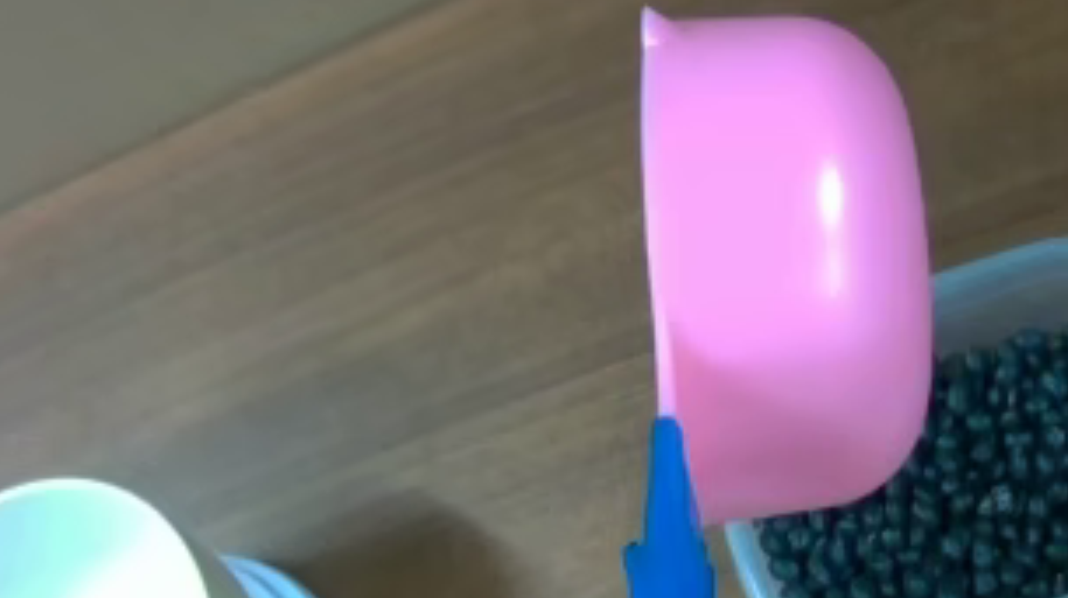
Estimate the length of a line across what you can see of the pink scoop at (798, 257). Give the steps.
Actual size ≈ 3.2 cm
Endpoints: (652, 269), (924, 248)
Size in the image = √((924 - 652)² + (269 - 248)²) = 273 px
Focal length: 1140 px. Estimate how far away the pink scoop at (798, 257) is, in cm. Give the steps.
Distance = focal length · actual size / size in the image = 1140 · 3.2 / 273 = 13.4 cm
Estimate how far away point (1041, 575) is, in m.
0.352
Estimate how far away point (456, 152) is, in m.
0.542
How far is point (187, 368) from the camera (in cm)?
54.2
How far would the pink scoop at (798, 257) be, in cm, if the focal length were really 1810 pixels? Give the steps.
Distance = focal length · actual size / size in the image = 1810 · 3.2 / 273 = 21.2 cm
